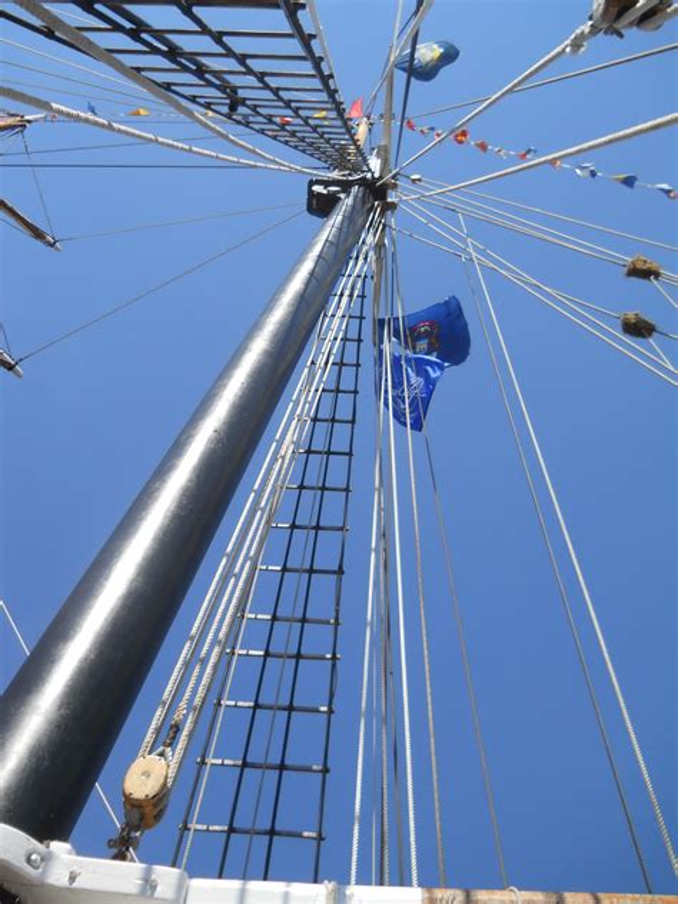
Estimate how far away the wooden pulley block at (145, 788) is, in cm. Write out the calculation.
Opposite edges: (146, 755), (145, 830)
True span ≈ 20.3 cm
Apparent span = √((146 - 145)² + (830 - 755)²) = 75 px
Focal length ≈ 600 px
Depth = focal length × true span / apparent span = 600 × 20.3 / 75 = 162.4 cm
